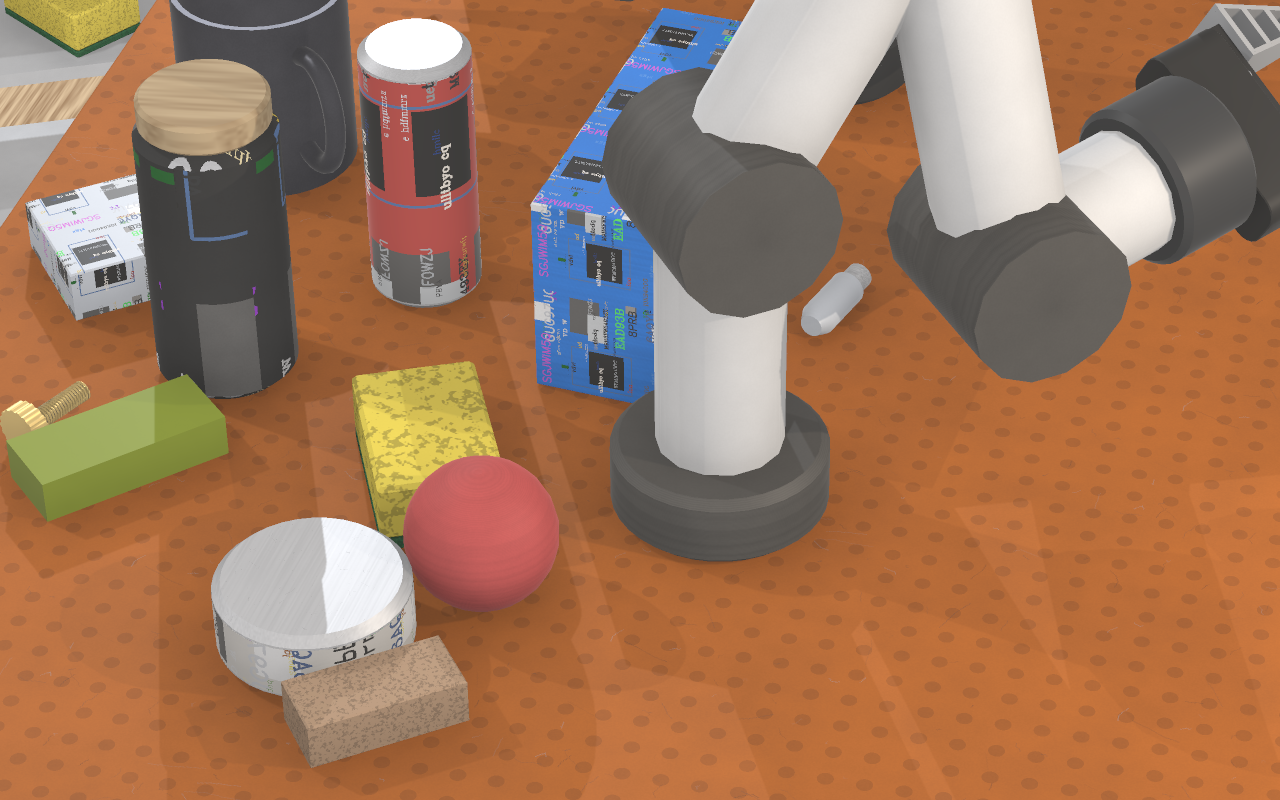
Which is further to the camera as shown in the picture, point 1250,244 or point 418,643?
point 1250,244

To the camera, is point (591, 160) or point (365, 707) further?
point (591, 160)

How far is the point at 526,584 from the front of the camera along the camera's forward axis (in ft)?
4.95

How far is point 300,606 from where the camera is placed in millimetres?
1484

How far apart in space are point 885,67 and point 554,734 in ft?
1.67

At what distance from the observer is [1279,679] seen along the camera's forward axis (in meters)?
1.49

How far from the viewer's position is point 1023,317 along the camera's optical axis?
148.5cm

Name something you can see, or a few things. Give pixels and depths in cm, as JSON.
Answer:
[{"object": "sponge", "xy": [416, 432], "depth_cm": 157.8}, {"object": "jar", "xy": [215, 227], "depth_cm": 159.1}]

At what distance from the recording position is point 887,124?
183.6cm

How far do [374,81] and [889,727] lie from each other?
396 mm

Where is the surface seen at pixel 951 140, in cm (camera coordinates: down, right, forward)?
(-10.7, 12.8, 146.9)

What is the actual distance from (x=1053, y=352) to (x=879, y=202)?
0.29 meters

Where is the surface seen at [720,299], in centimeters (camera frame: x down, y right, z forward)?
(-4.1, 3.3, 147.4)

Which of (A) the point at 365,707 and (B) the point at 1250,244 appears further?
(B) the point at 1250,244

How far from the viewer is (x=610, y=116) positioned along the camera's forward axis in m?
1.66

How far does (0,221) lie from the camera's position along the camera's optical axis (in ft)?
10.09

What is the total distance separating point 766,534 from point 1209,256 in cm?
31.9

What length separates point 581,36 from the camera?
1.91m
